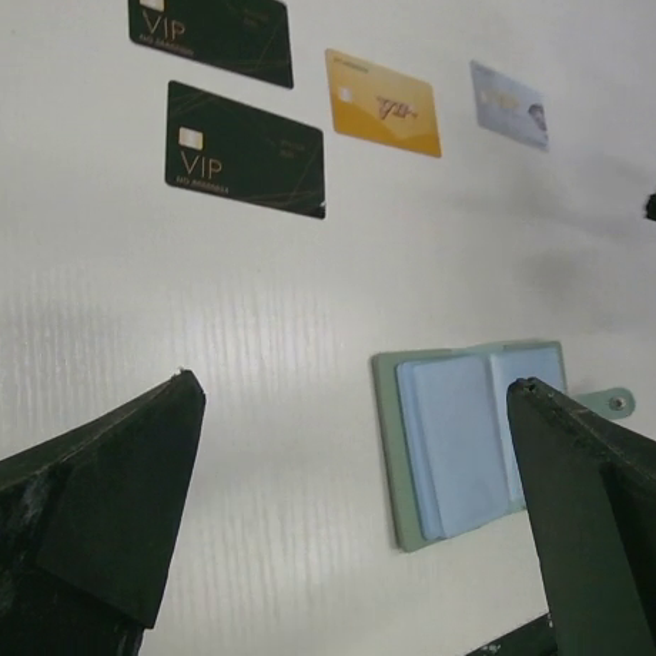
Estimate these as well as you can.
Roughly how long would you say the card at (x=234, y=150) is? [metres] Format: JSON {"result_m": 0.082}
